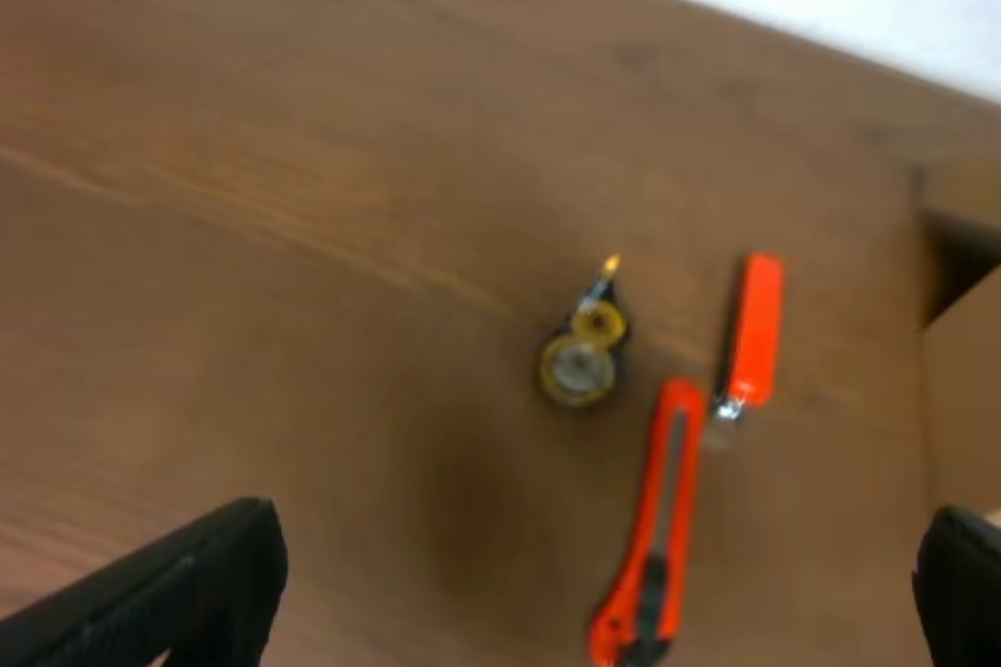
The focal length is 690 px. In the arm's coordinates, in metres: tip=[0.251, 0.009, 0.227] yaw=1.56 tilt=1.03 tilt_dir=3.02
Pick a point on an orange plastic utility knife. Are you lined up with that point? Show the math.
Orange plastic utility knife: pixel (631, 632)
Where the gripper would land if it went straight down: (485, 665)
Offset right in the picture ~ 0.063 m
Offset up in the picture ~ 0.015 m
Picture right, in the arm's axes = (cos(yaw), sin(yaw)) = (cos(1.56), sin(1.56)) = (0.011, 1.000)
Picture up, in the arm's axes = (-sin(yaw), cos(yaw)) = (-1.000, 0.011)
Move = offset right * picture right + offset up * picture up = 0.063 * (0.011, 1.000) + 0.015 * (-1.000, 0.011) = (-0.014, 0.063) m
Goal = tip + move = (0.251, 0.009) + (-0.014, 0.063) = (0.237, 0.072) m
Distance to move = sqrt((-0.014)**2 + 0.063**2) = 0.065 m
Lined up (within 0.02 m)? 0.065 >= 0.02, so no
